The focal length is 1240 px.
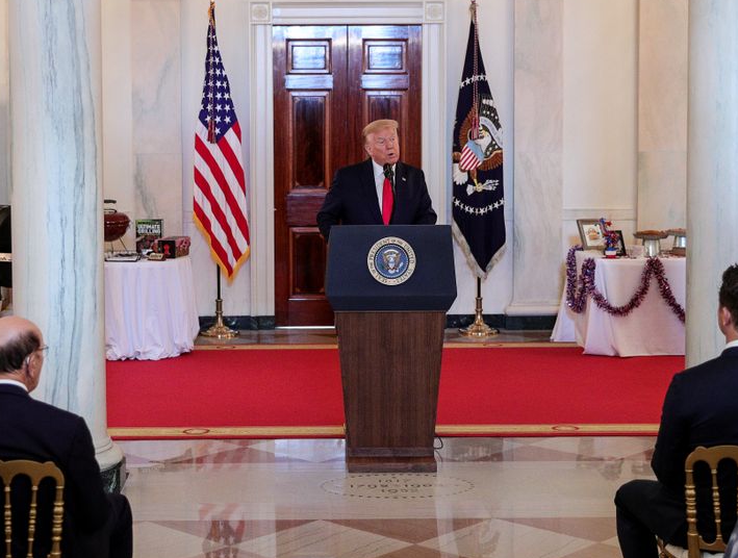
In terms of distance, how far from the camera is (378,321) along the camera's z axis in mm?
6058

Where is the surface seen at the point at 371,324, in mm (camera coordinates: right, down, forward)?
(10, 221, 6058)

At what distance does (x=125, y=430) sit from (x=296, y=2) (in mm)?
5647

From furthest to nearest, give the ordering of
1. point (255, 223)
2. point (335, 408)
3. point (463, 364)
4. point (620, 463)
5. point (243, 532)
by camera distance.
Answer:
point (255, 223) > point (463, 364) > point (335, 408) > point (620, 463) > point (243, 532)

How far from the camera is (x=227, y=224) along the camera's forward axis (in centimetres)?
1128

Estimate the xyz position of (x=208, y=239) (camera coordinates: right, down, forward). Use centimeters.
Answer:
(-145, -35, 1124)

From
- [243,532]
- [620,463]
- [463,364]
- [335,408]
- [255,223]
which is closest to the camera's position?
[243,532]

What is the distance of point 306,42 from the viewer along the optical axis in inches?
462

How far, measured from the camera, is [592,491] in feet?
19.2

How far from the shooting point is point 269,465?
252 inches

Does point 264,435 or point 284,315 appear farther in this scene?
point 284,315

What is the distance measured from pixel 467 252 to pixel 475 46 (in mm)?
1890

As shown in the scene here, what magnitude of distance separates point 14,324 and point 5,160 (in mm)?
8574

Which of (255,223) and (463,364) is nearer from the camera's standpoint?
(463,364)

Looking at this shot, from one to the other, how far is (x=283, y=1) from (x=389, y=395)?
6.40 m

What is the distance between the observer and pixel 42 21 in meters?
5.07

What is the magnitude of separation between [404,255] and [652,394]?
3.04 meters

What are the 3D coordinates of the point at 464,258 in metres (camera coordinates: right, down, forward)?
(0.91, -0.19, 11.79)

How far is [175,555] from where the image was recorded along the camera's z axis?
4881mm

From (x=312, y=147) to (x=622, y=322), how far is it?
3.54m

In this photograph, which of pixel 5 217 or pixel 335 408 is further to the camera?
pixel 5 217

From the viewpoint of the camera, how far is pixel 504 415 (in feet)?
25.0

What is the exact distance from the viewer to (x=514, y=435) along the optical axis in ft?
23.2
